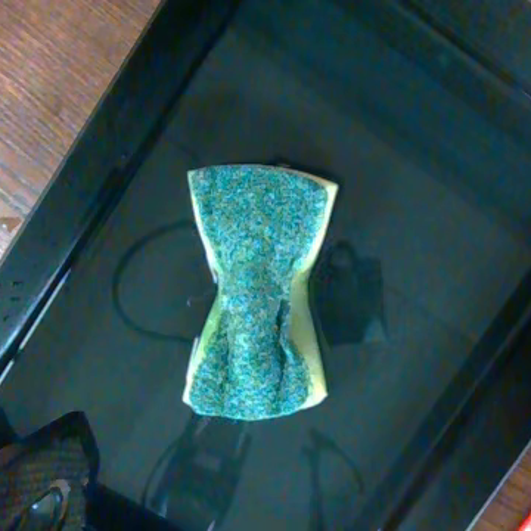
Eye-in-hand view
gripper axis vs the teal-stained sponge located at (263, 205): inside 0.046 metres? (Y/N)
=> Y.
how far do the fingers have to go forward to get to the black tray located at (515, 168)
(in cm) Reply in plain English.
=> The black tray located at (515, 168) lies ahead of the gripper tips, along the gripper axis, by 13.0 centimetres.
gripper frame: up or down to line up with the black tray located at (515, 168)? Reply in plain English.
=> In the gripper's frame, pointing straight at the black tray located at (515, 168) requires the gripper to move up.
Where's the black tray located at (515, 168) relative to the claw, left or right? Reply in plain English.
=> With the gripper as reference, the black tray located at (515, 168) sits to the right.
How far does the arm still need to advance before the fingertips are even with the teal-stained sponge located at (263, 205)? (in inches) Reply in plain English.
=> The approach depth from the fingertips to the teal-stained sponge located at (263, 205) is about 3.4 inches.
